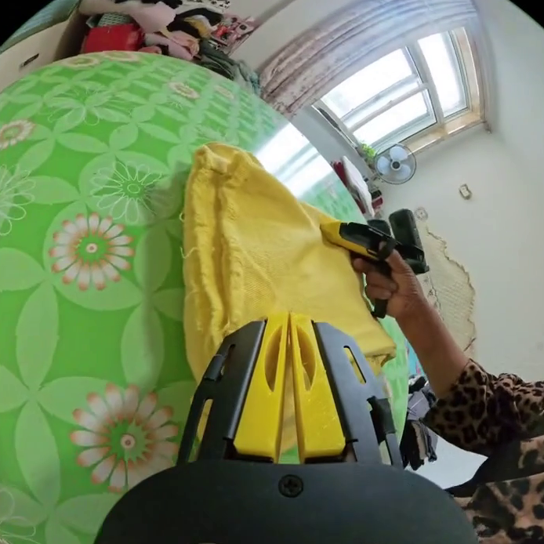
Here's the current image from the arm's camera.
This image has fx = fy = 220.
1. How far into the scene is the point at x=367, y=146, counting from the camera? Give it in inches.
98.9 in
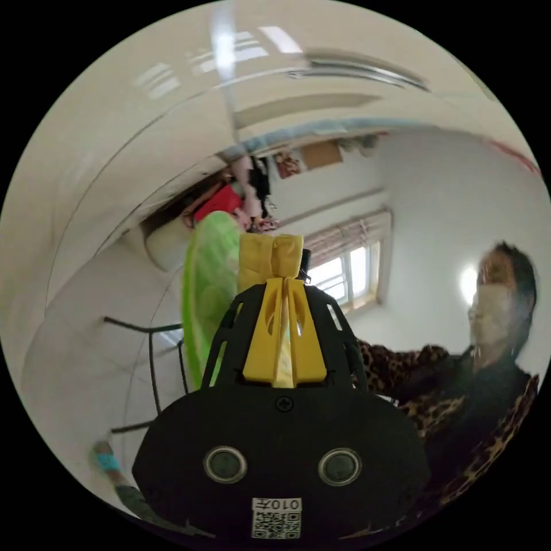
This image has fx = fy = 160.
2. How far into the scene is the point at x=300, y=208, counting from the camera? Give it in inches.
89.6 in
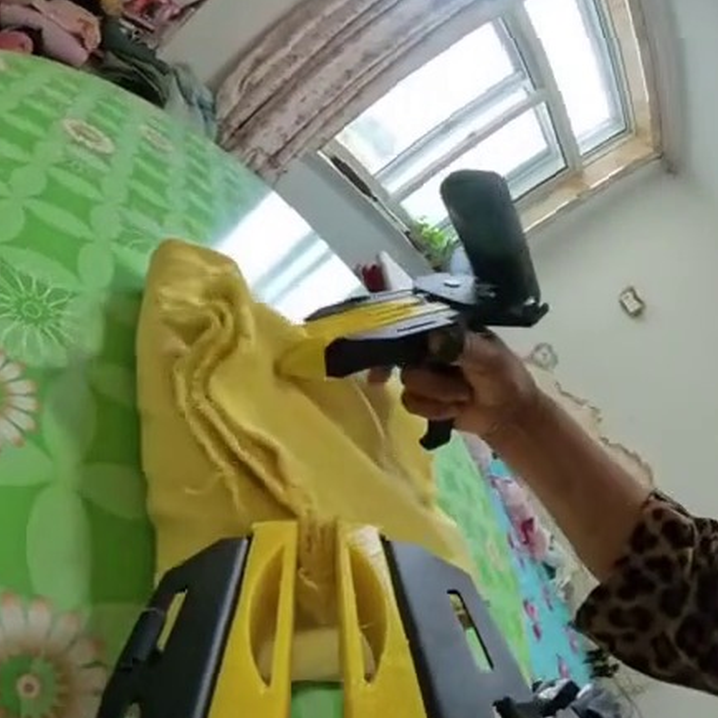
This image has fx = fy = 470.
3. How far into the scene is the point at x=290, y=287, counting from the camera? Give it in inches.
25.7 in
